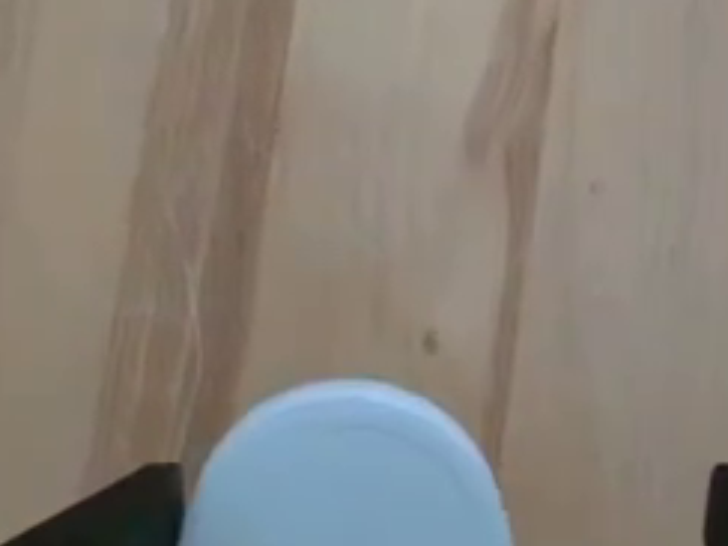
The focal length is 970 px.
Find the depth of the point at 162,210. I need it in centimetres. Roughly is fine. 18 cm
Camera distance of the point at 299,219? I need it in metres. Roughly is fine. 0.17 m
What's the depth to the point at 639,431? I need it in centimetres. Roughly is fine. 17 cm
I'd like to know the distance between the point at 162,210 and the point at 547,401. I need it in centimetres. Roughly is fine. 8 cm
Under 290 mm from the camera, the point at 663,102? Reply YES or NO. YES
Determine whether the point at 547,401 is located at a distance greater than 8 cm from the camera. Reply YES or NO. YES
